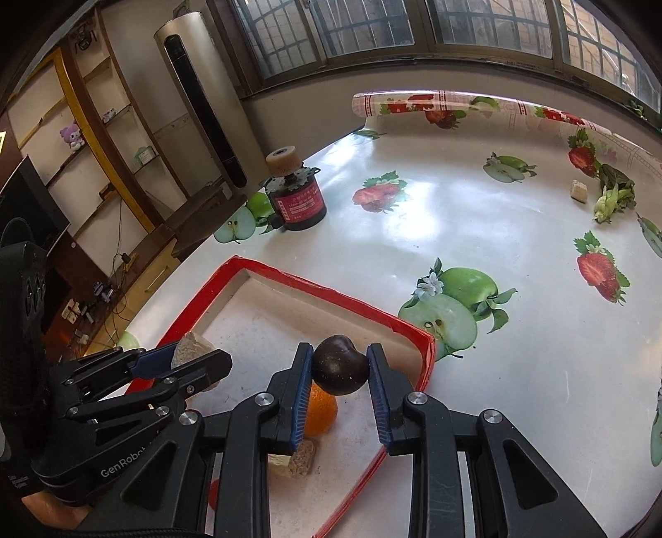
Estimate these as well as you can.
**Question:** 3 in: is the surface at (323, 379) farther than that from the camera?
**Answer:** yes

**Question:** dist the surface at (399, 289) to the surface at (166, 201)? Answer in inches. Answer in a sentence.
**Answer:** That's roughly 80.0 in.

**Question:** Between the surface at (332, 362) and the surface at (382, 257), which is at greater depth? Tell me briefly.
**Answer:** The surface at (382, 257), by depth.

